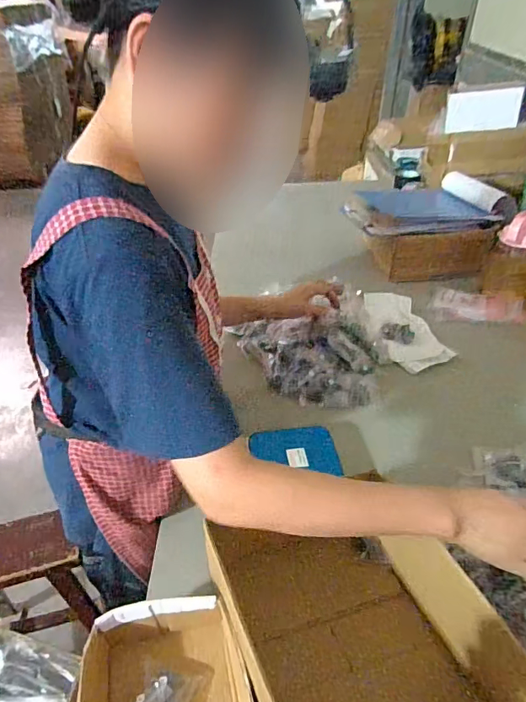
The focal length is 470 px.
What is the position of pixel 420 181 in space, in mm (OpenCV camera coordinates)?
(578, -620, 1954)

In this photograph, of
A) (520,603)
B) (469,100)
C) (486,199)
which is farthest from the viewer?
(469,100)

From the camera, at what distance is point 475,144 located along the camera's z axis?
1.725 meters

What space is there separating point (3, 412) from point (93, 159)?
2167 millimetres

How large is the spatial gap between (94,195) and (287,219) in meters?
1.279

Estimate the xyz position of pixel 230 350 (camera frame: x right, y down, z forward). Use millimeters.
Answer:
(-79, 5, 1084)

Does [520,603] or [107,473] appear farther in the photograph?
[107,473]

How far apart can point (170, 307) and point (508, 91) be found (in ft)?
4.738

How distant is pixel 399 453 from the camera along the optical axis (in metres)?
0.840

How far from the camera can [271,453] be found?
794 millimetres

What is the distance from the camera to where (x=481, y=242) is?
1265mm

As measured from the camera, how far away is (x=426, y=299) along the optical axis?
4.173 feet

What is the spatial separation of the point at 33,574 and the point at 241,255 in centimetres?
120.7

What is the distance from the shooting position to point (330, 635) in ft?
1.850

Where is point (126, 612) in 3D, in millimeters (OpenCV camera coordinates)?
(-166, 319, 527)

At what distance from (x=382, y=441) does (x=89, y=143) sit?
64.9 cm

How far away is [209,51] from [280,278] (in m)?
1.293

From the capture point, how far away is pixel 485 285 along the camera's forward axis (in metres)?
1.226

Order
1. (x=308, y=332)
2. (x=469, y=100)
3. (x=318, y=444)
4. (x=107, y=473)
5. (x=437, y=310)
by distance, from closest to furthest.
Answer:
1. (x=107, y=473)
2. (x=318, y=444)
3. (x=308, y=332)
4. (x=437, y=310)
5. (x=469, y=100)

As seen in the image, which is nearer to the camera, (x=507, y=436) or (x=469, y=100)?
(x=507, y=436)

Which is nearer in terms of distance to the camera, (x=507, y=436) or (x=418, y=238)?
(x=507, y=436)

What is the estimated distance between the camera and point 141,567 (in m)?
0.689

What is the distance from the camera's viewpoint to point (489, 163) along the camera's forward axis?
173.9 centimetres
